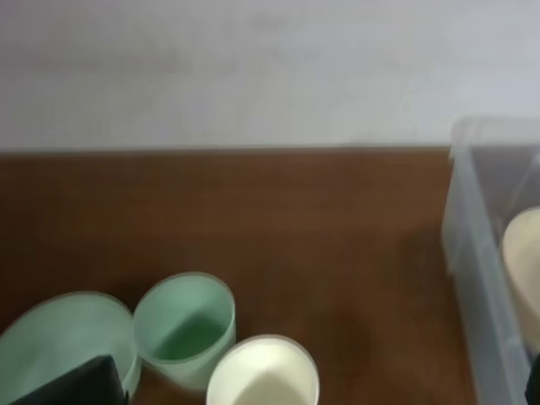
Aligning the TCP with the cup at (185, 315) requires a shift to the left.
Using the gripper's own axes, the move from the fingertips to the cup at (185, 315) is 13.0 cm to the left, 16.6 cm down and 23.5 cm forward.
